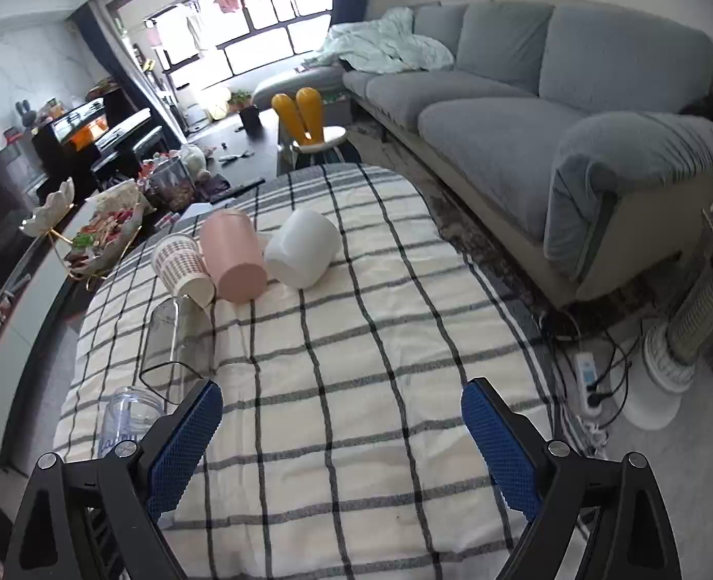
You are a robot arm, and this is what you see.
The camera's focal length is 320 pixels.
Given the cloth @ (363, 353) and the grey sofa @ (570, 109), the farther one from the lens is the grey sofa.
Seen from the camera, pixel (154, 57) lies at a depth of 2.747 meters.
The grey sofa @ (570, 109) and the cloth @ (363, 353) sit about 1.159 meters from each other.
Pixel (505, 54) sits 1.066 meters from the camera.
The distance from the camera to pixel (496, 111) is 0.816 meters.
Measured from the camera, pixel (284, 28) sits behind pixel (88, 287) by 2.594 meters.
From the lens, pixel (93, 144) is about 1.519 meters away.
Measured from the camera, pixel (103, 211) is 0.698 meters away.
